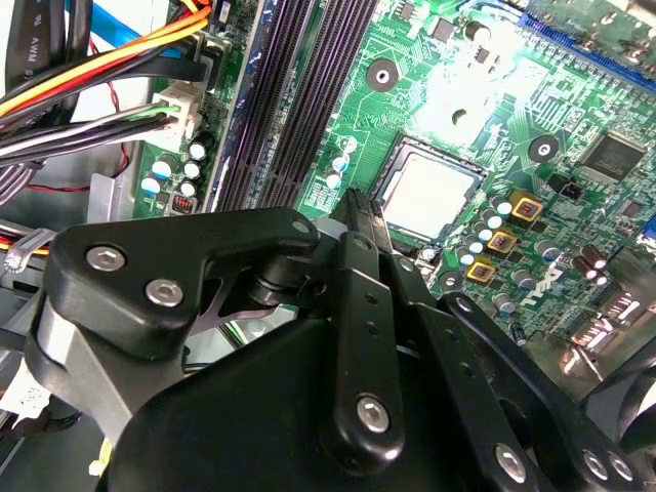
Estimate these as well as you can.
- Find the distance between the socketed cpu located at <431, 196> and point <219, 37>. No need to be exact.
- My estimate is 10 cm.
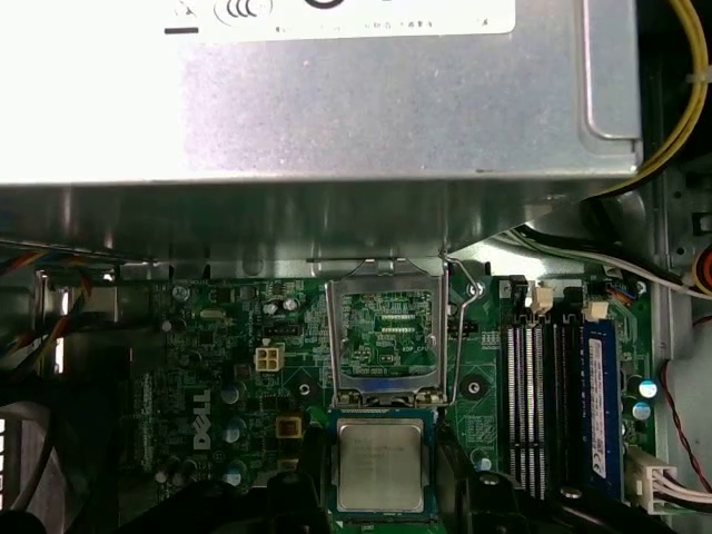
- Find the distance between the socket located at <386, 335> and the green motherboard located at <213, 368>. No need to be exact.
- My estimate is 8 cm.
